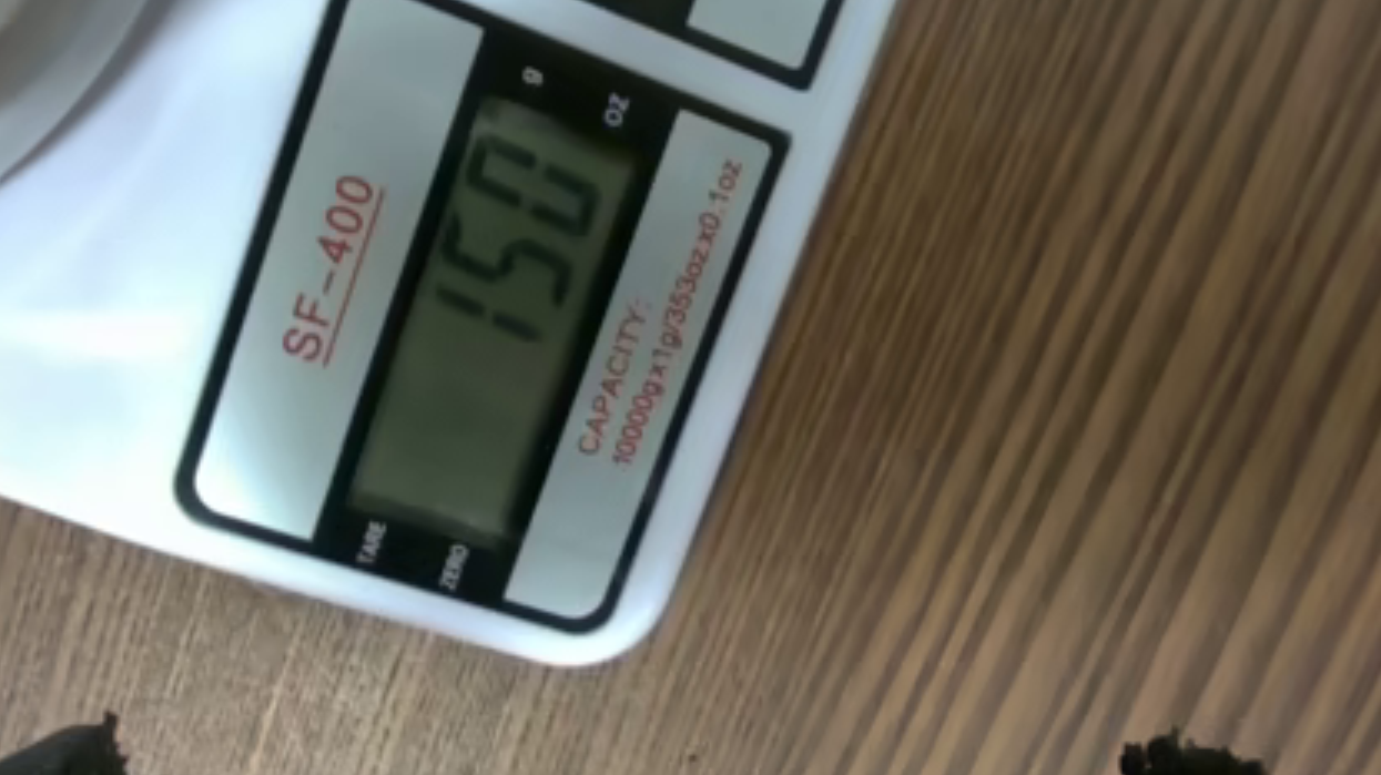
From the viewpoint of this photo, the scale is 12.7 cm away.
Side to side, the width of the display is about 2.1 cm.
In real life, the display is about 5.1 cm long.
